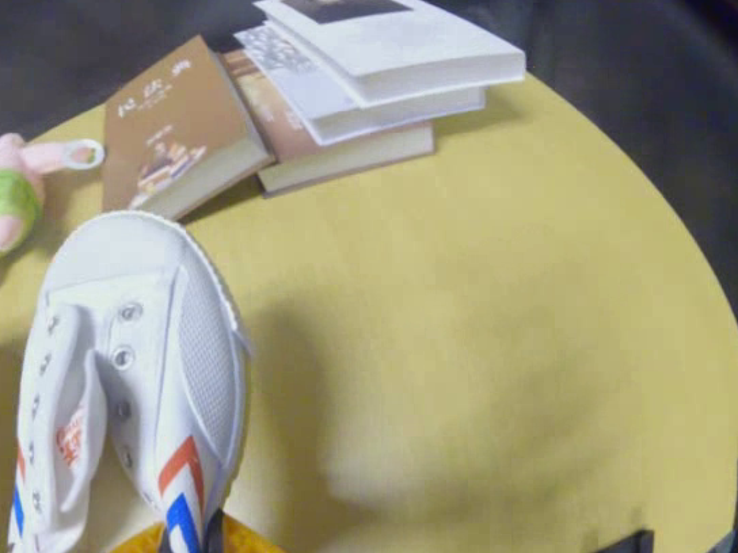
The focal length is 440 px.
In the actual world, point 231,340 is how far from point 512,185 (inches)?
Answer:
13.0 in.
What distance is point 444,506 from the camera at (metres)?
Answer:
0.254 m.
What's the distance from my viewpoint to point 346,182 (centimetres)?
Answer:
39.2 cm.
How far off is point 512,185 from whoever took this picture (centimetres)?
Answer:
38.4 cm.
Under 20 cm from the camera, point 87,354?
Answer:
Yes.
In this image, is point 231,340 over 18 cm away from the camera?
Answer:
No.
